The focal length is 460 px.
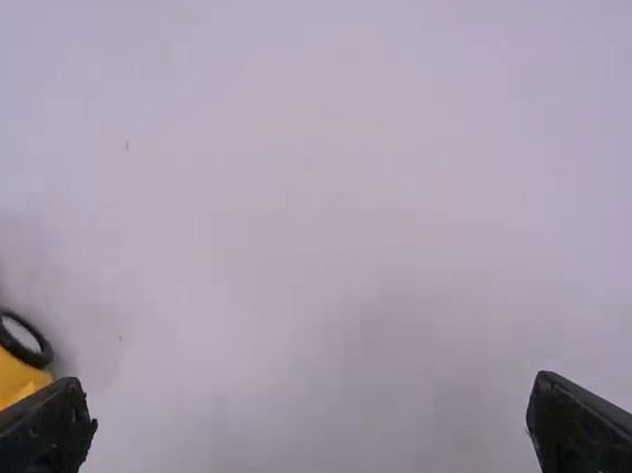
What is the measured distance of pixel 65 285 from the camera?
0.557 feet

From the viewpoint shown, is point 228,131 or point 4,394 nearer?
point 4,394

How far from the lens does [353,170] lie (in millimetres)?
189

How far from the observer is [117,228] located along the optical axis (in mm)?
178

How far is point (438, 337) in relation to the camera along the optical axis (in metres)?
0.165

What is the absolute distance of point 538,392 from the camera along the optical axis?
0.301ft

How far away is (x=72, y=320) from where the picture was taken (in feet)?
0.542

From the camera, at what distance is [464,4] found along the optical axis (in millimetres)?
224

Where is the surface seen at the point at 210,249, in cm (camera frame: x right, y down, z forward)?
(-4.1, 0.5, 17.6)

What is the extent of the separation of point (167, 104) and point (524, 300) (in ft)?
0.553

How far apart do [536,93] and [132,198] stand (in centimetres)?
18.2

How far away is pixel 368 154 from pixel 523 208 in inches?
2.61

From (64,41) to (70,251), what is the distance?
10.9 cm

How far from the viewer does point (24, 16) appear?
0.713 ft

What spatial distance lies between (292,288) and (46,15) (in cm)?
18.4

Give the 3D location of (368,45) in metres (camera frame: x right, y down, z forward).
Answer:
(0.025, -0.090, 0.213)

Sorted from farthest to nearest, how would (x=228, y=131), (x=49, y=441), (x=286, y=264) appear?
(x=228, y=131) → (x=286, y=264) → (x=49, y=441)

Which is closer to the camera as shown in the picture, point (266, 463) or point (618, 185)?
point (266, 463)

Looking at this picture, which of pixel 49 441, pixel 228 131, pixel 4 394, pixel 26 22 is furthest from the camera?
pixel 26 22

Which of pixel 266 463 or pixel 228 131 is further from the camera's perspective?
pixel 228 131

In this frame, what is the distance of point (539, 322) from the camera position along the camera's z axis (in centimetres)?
16.8

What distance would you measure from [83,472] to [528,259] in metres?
0.176

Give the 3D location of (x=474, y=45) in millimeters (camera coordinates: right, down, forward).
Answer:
(74, -90, 214)
